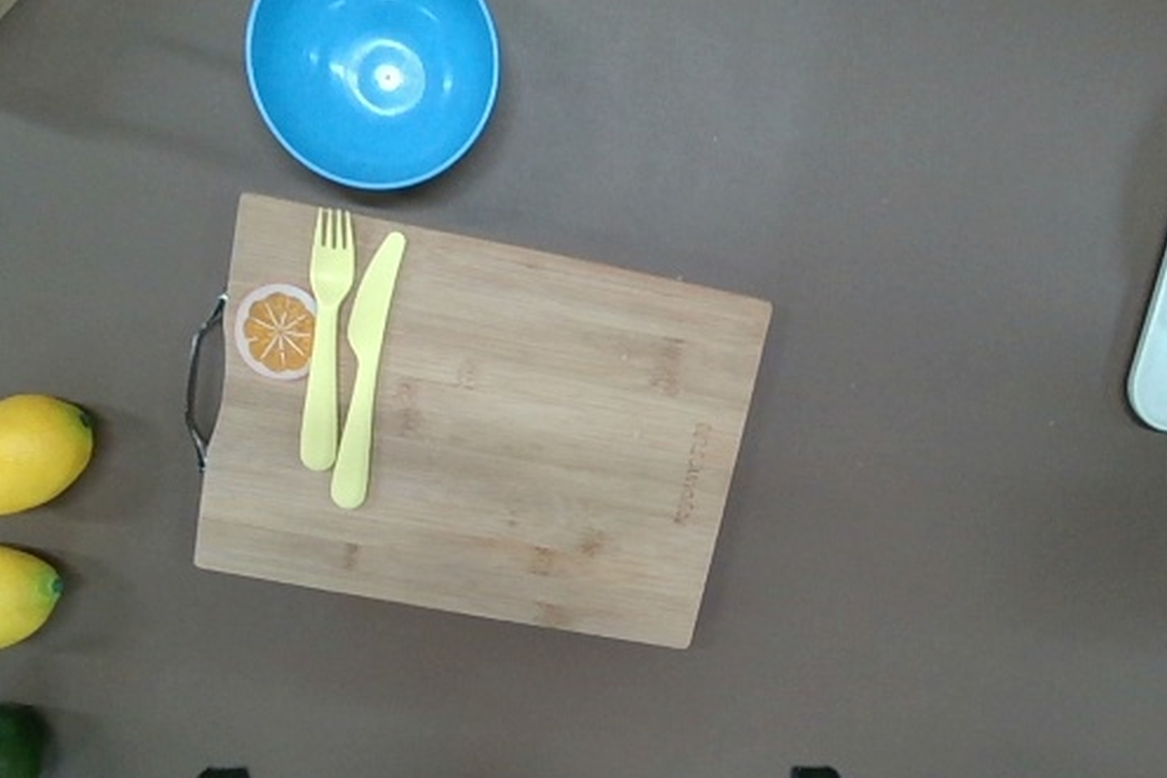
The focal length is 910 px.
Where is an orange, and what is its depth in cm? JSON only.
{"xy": [278, 313], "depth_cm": 55.2}
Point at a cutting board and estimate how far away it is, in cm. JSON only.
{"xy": [564, 398], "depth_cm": 57.7}
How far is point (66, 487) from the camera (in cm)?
55.2
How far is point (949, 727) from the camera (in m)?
0.658
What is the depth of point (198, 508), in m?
0.585
